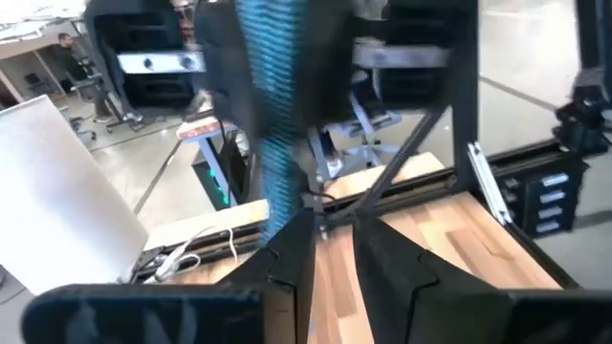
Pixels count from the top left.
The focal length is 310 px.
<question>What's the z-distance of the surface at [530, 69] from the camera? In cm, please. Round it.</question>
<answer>335</answer>
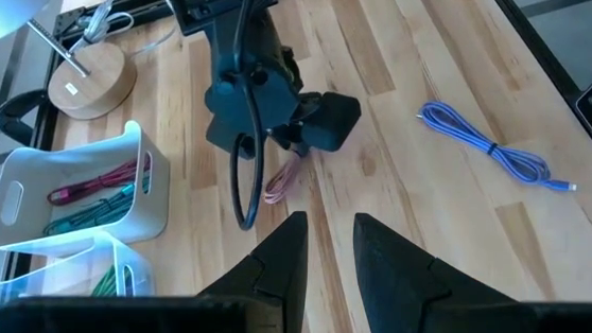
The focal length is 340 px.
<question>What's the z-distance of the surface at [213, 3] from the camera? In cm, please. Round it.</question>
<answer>27</answer>
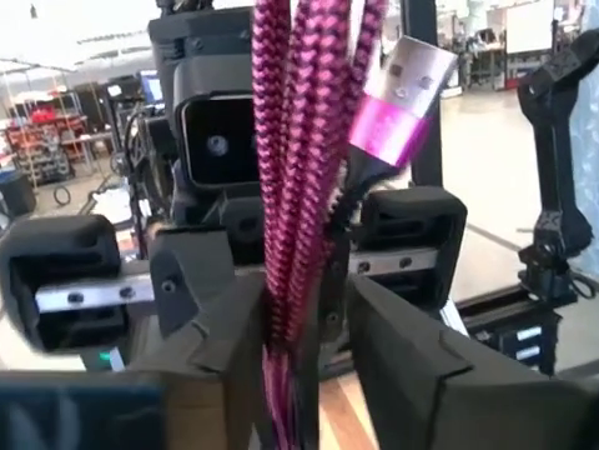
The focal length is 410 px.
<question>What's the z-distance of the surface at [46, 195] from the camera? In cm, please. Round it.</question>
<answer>518</answer>
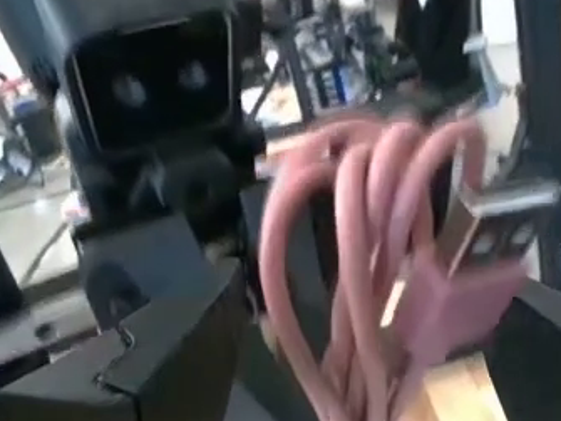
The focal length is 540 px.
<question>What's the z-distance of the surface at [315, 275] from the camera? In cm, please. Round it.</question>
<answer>14</answer>
